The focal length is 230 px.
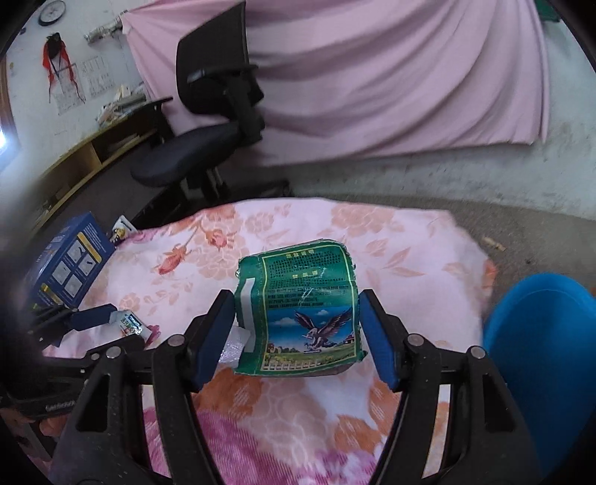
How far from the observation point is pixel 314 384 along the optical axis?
0.389ft

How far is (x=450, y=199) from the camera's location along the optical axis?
93.5 centimetres

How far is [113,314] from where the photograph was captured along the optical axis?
170mm

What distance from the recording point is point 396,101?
68.8 cm

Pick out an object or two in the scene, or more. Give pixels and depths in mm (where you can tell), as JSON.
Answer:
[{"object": "green packet", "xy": [306, 317], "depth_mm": 110}, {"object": "blue bin", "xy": [540, 354]}]

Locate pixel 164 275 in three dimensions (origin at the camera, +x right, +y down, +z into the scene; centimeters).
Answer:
(-14.2, 4.1, 21.9)

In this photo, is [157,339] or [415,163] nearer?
[157,339]

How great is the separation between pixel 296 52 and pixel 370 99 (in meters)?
0.335

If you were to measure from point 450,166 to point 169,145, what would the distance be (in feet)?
3.903

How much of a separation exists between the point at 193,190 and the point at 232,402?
5.052ft

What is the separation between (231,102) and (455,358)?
690 mm

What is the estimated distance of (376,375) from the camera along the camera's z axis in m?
0.113

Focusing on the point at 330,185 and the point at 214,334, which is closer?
the point at 214,334

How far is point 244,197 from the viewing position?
1049 millimetres

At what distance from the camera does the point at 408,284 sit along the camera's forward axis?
0.160m

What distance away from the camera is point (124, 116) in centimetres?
68.5

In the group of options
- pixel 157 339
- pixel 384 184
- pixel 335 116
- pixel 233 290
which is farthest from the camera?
pixel 384 184

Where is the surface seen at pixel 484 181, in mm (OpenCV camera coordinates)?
(920, -267, 792)
